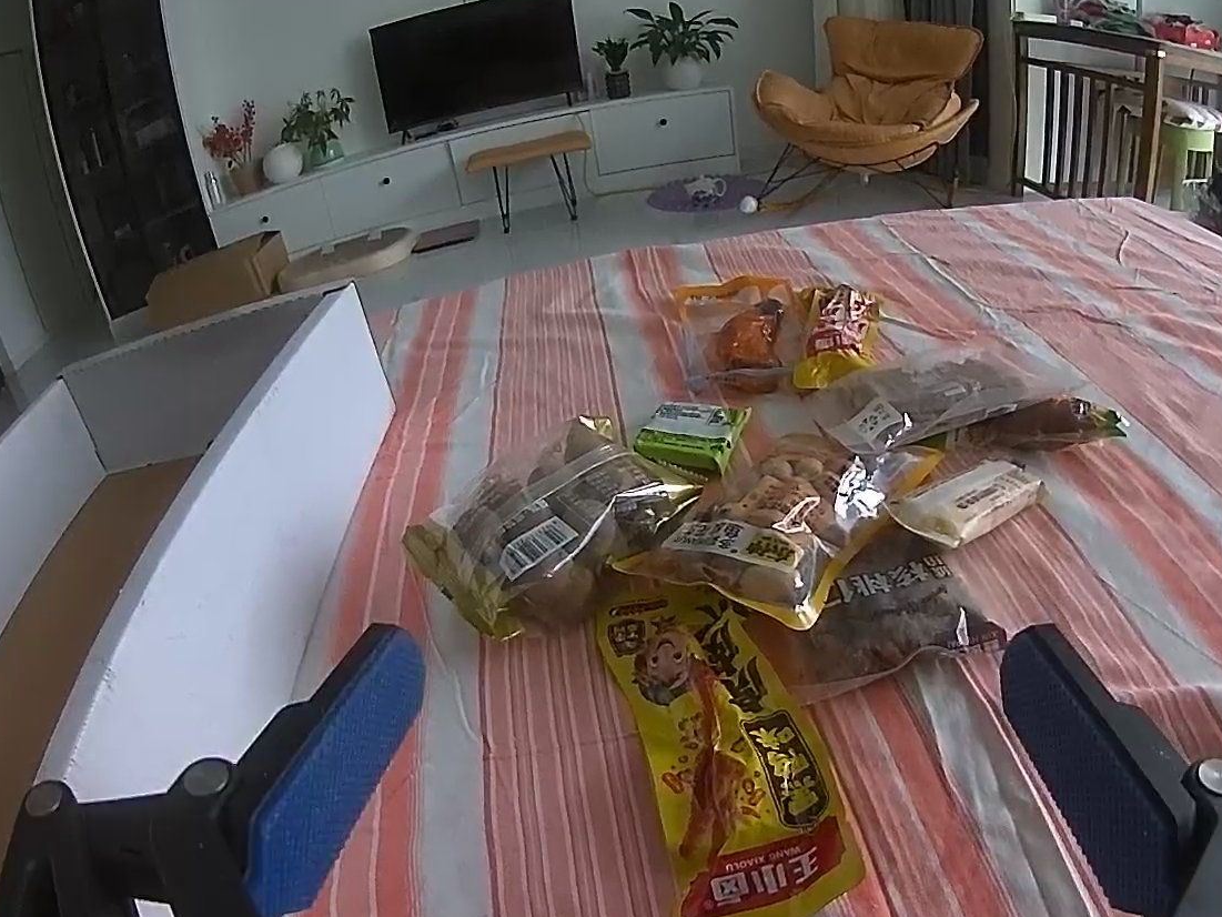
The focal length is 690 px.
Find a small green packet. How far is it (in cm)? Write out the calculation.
Location: (689, 436)
Endpoints: (638, 428), (739, 445)
Size in pixels = √((739 − 638)² + (445 − 428)²) = 102 px
True size ≈ 5.7 cm
Depth = focal length × true size ÷ size in pixels = 690 × 5.7 ÷ 102 = 38.6 cm
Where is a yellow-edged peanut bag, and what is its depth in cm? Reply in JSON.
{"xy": [773, 542], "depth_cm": 26.6}
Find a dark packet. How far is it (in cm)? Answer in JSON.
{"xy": [884, 614], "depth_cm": 25.2}
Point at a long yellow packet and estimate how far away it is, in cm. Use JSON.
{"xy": [728, 769], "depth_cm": 20.7}
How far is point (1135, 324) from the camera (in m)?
0.45
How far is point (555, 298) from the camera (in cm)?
57.9
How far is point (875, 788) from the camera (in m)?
0.21
